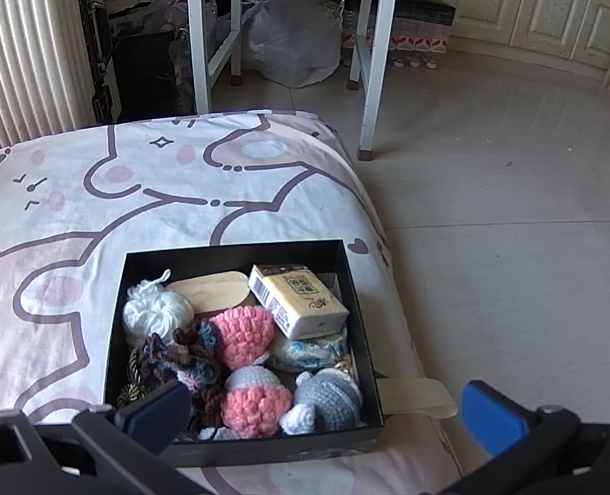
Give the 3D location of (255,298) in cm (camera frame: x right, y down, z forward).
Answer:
(-4.4, 4.6, 37.6)

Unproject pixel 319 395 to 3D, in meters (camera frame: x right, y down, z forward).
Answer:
(0.010, 0.107, 0.294)

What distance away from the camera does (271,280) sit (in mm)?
353

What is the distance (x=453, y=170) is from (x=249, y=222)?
57.7 cm

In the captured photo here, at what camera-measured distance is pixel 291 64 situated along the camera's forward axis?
1089mm

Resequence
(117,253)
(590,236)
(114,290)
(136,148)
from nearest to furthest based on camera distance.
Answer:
1. (114,290)
2. (117,253)
3. (136,148)
4. (590,236)

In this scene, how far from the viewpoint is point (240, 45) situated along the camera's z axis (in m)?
1.080

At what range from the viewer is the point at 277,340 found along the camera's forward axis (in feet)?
1.126

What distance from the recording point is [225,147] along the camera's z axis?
0.606m

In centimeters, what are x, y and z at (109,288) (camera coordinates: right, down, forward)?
(-21.0, 4.0, 41.9)

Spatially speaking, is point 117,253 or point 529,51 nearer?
point 117,253

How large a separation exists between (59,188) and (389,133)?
736 mm

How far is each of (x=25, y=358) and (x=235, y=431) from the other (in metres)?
0.242

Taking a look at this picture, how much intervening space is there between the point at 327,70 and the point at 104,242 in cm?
86.5

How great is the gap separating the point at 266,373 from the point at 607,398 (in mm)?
565

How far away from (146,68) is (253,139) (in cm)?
42.9

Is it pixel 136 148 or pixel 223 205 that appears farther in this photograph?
pixel 136 148

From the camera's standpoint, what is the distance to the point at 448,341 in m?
0.589

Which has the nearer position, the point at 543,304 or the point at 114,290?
the point at 114,290

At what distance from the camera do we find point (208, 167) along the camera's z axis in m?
0.570

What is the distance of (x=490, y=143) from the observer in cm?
99.5

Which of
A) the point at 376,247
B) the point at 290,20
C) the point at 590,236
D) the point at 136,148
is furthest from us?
the point at 290,20

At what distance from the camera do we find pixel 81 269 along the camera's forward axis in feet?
1.431
